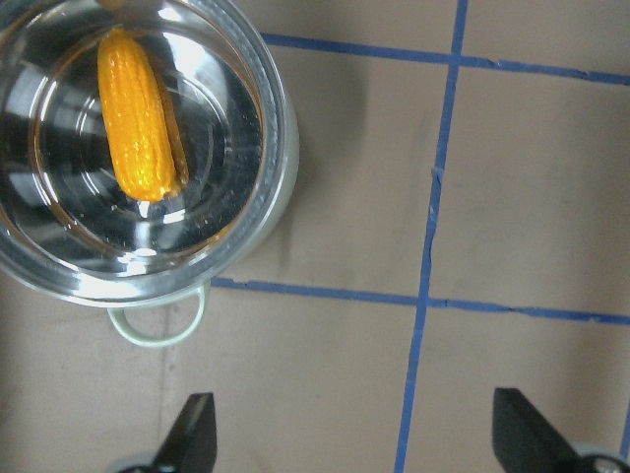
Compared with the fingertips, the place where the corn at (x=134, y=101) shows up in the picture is higher.
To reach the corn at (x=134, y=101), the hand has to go left.
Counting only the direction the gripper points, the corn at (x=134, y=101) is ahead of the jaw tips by 0.203 m.
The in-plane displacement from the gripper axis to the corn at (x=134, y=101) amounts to 0.153 m to the left and 0.144 m up.
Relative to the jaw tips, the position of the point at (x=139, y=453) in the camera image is lower.
